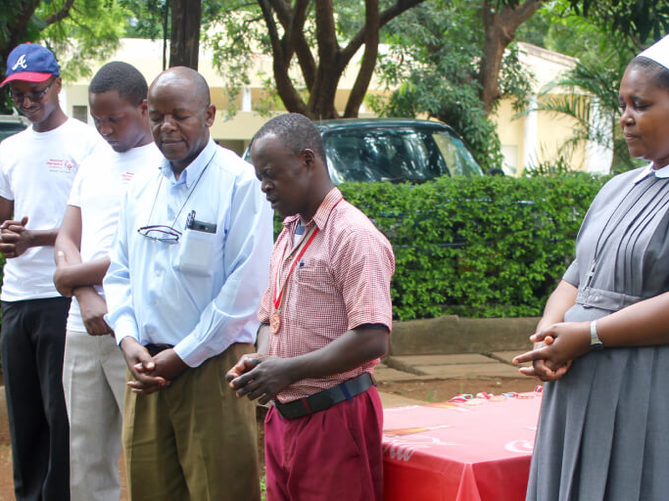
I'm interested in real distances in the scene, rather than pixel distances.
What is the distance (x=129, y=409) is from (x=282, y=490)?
0.62 metres

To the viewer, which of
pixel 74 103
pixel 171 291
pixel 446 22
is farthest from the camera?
pixel 74 103

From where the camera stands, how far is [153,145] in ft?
11.5

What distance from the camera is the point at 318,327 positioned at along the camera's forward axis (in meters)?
2.66

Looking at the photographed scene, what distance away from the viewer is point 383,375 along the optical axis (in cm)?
705

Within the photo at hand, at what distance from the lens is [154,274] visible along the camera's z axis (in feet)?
9.60

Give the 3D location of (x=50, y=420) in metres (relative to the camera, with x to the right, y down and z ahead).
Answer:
(-1.15, 0.69, 3.77)

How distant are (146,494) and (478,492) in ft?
3.43

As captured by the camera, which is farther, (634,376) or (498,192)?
(498,192)

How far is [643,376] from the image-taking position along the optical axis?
2.29 m

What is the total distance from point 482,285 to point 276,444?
5.23 m

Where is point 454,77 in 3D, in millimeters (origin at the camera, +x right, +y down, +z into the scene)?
(2247, -3229, 17614)

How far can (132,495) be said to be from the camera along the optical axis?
9.71 ft

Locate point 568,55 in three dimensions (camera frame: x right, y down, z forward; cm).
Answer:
(675, -564, 2736)

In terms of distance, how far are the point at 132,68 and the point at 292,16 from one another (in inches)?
365

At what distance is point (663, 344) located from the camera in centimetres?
229

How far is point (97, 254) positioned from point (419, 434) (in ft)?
4.42

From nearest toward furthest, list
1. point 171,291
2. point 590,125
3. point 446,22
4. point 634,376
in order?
point 634,376 < point 171,291 < point 590,125 < point 446,22

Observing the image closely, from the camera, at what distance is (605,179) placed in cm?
813

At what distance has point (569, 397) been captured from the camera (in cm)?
240

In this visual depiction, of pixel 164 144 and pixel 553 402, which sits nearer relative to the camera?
pixel 553 402

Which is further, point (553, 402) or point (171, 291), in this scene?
point (171, 291)

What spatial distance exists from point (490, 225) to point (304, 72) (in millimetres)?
6369
